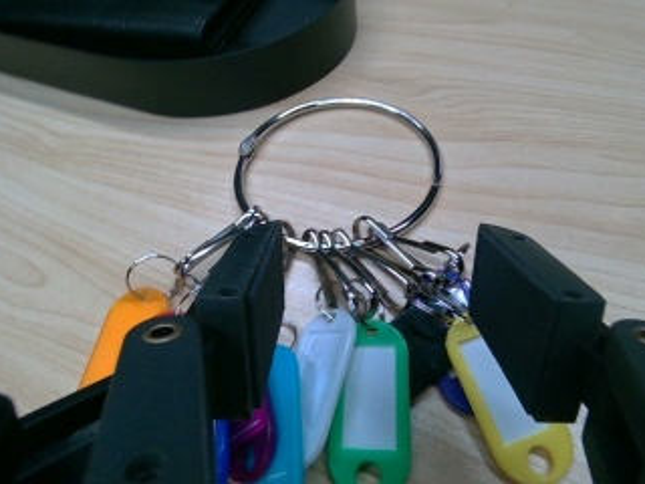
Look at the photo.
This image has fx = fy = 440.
1. Looking at this photo, is the key tags @ (369,384) or pixel (176,107) farther from where the picture was taken? Reply in plain English.
Measured from the camera, the farther of the key tags @ (369,384) and pixel (176,107) is pixel (176,107).
2. What depth would a depth sensor at the camera report for pixel (206,73)? Reply in plain English.
From the viewpoint of this photo, pixel (206,73) is 195 millimetres away.
3. Pixel (176,117) or pixel (83,238): which one is farther away from the camera? Reply in plain English.
Out of pixel (176,117) and pixel (83,238), the one further from the camera is pixel (176,117).
4. quick q: pixel (579,109) under 100 millimetres from the cam?
no
